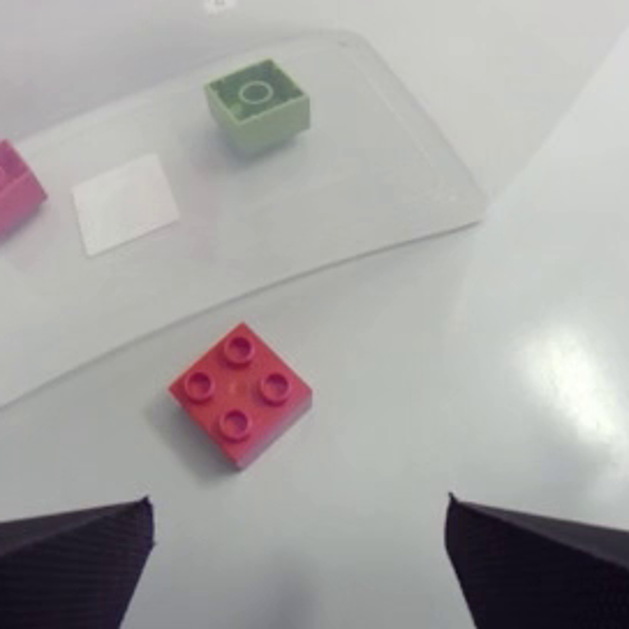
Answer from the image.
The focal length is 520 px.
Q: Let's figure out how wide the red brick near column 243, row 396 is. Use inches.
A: Approx. 1.3 in
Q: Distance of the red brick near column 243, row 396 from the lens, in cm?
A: Approx. 15.6 cm
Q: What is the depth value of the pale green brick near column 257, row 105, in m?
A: Approx. 0.187 m
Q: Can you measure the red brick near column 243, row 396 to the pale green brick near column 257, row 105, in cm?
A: Approx. 11.8 cm
